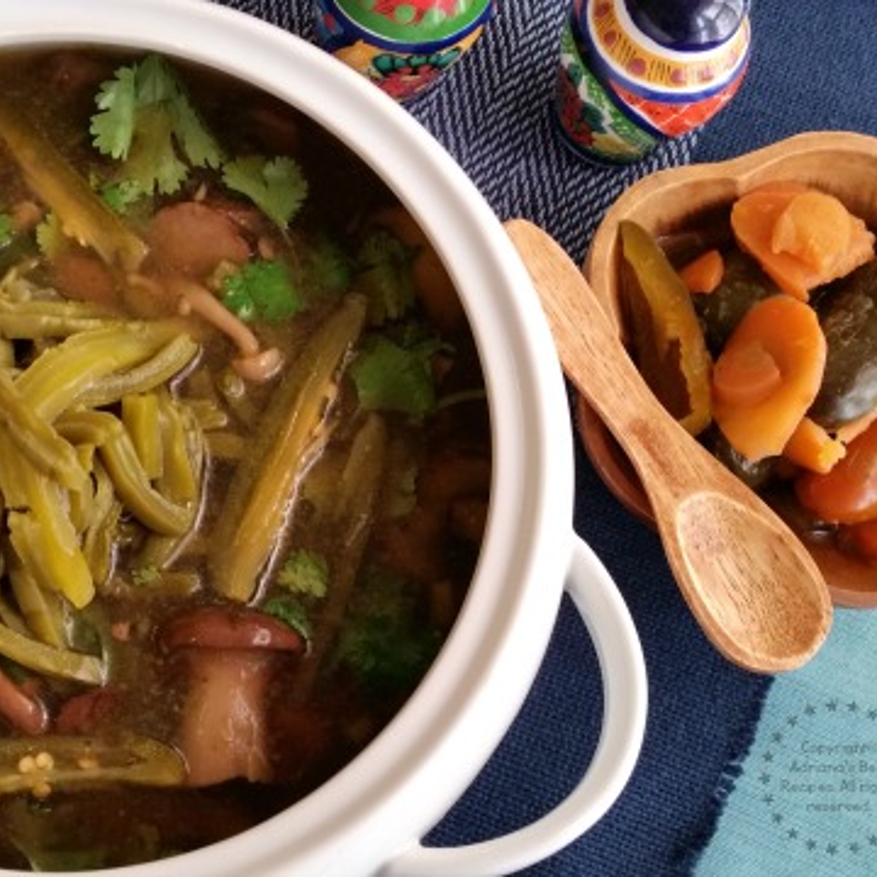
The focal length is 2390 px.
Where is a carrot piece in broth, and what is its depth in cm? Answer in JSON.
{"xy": [768, 376], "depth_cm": 60.4}
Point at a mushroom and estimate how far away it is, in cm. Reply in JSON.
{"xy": [227, 688], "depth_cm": 51.8}
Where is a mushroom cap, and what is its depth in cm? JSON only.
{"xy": [230, 629], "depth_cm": 51.7}
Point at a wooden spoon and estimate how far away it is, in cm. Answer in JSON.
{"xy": [685, 488], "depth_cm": 60.0}
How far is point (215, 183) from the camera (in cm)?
54.7
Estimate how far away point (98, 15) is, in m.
0.53
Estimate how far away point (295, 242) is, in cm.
54.6
